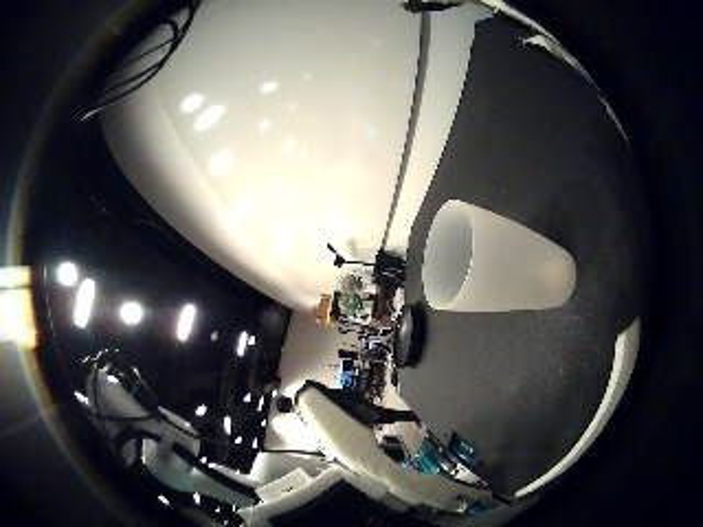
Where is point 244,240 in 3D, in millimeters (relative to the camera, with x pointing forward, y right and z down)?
(1664, -1189, -214)

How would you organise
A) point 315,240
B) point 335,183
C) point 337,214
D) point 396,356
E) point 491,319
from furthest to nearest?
point 315,240 → point 337,214 → point 335,183 → point 396,356 → point 491,319

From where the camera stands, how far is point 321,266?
1.817 m

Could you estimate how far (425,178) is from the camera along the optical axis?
0.697m

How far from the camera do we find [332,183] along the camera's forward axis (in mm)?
846

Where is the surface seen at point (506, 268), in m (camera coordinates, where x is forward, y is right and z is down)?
(0.088, 0.103, 0.006)

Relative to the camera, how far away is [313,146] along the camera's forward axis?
665mm

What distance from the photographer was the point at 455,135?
1.391ft

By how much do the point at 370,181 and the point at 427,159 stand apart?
0.291m

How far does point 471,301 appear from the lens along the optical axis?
0.102 m

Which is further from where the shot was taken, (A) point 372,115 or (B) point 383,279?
(B) point 383,279

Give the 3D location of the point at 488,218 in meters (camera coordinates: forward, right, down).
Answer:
(0.098, 0.097, -0.030)

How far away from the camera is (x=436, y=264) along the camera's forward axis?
0.533 ft

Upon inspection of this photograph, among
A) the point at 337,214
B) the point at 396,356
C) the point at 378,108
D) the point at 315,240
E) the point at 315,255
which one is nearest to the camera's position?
the point at 378,108

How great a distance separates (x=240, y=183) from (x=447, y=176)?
1192 mm

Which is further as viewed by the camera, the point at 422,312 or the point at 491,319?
the point at 422,312

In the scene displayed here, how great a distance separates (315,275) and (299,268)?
211mm

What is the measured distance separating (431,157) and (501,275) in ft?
2.308

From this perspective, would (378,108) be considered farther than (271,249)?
No

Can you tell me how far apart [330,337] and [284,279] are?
340.6cm

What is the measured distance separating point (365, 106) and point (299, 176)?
507 millimetres

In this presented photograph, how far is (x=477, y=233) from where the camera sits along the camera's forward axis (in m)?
0.092

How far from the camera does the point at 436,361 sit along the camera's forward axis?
40.3 cm
